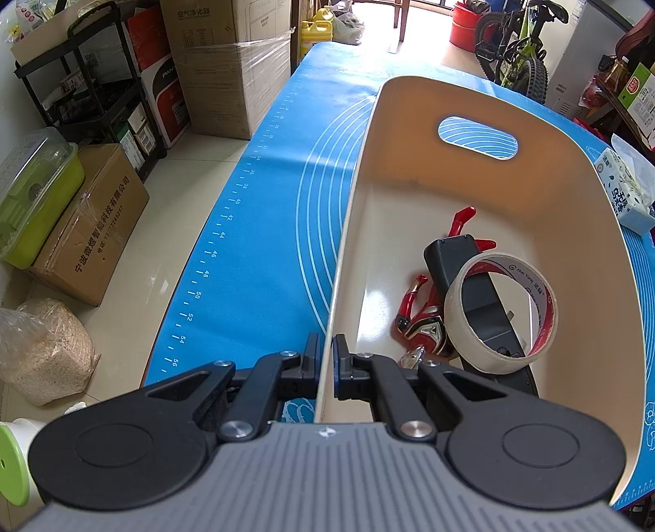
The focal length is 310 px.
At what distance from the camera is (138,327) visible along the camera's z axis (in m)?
0.662

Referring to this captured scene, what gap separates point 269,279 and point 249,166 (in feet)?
0.441

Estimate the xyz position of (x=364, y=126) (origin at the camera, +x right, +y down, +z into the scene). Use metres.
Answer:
(0.043, -0.172, 0.346)

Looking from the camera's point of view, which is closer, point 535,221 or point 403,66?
point 535,221

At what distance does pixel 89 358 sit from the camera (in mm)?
579

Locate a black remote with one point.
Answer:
(470, 278)

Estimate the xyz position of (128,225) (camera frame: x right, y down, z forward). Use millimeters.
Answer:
(-587, -122, 753)

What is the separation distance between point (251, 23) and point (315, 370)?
3.022 ft

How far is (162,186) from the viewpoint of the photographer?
34.21 inches

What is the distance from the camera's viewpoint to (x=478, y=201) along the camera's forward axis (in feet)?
0.953

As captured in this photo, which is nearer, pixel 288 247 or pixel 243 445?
pixel 243 445

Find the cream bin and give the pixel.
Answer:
(483,102)

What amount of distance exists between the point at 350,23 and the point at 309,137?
149.2 cm

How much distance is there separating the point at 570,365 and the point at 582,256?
0.304ft

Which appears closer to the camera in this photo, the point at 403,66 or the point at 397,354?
the point at 397,354

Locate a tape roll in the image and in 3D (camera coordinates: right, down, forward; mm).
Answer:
(500, 313), at (122, 33, 192)

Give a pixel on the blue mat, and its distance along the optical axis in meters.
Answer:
[262,228], 0.270 meters

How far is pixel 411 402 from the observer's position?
6.7 centimetres

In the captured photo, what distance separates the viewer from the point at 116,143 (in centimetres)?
63.8

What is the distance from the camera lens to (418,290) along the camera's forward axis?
24.2 cm

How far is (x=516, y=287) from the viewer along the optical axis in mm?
252
